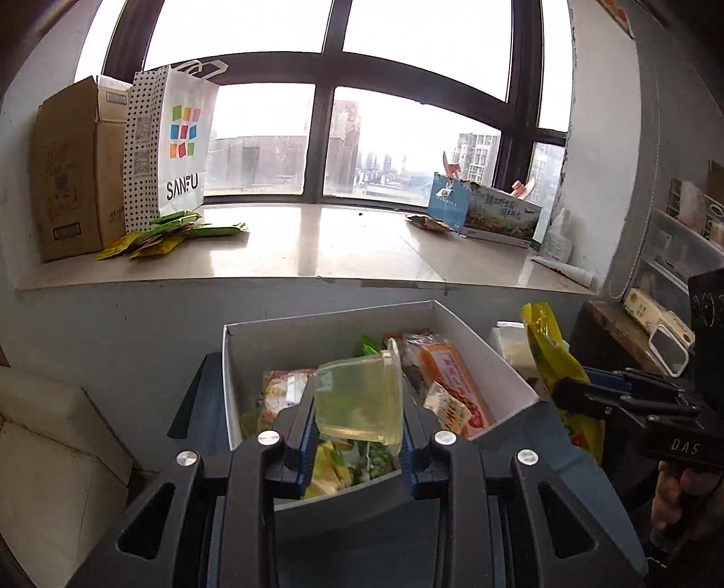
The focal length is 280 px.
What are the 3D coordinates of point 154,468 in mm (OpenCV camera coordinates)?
(-620, 475, 583)

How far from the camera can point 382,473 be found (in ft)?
0.80

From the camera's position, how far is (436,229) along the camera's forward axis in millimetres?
700

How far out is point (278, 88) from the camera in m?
0.63

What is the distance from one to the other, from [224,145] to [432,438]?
0.94 meters

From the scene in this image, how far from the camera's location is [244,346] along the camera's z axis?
0.978ft

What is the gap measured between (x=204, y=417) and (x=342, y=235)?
0.43 m

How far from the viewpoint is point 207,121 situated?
22.88 inches

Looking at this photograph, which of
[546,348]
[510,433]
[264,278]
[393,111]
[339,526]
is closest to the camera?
[546,348]

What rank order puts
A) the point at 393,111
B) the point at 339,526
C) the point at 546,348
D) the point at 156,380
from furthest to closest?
the point at 393,111 > the point at 156,380 > the point at 339,526 > the point at 546,348

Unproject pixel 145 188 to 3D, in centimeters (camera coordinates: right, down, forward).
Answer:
(-46.4, -27.4, 43.2)

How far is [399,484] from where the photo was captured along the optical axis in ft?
0.60

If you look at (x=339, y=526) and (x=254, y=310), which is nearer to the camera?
(x=339, y=526)

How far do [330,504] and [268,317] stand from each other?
0.29 m

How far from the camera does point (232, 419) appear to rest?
7.78 inches

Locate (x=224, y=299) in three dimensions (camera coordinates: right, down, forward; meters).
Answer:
(-0.190, -0.020, 0.365)

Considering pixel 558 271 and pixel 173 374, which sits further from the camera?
pixel 558 271

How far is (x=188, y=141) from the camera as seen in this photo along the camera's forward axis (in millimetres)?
532

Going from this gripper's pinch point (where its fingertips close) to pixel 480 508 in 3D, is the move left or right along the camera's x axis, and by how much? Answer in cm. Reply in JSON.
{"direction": "right", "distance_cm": 3.0}

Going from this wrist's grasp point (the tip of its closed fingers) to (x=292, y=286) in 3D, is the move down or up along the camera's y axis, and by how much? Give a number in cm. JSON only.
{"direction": "up", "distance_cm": 7.3}

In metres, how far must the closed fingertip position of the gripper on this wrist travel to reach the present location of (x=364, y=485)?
0.08

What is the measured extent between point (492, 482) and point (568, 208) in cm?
92.5

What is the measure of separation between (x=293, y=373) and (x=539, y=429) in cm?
37.5

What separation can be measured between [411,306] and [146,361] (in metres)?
0.46

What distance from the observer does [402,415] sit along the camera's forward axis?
0.09 meters

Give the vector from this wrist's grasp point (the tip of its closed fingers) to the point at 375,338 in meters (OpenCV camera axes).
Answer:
(0.024, -0.001, 0.244)
